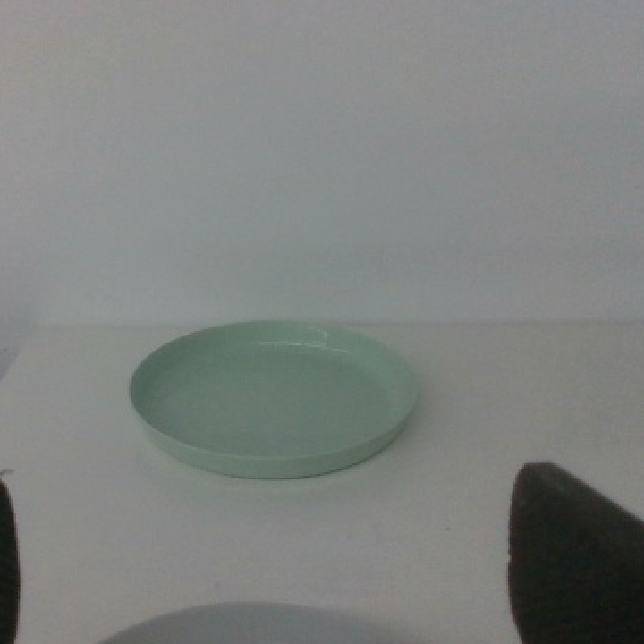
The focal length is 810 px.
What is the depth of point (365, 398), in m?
0.534
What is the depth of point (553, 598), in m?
0.104
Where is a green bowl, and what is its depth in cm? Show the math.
Pixel: (274, 398)
Endpoints: (131, 399), (415, 399)
Size in pixels = 415 - 131 = 284 px
True size ≈ 18.2 cm
Depth = focal length × true size / size in pixels = 810 × 18.2 / 284 = 51.9 cm
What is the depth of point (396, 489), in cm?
44.4
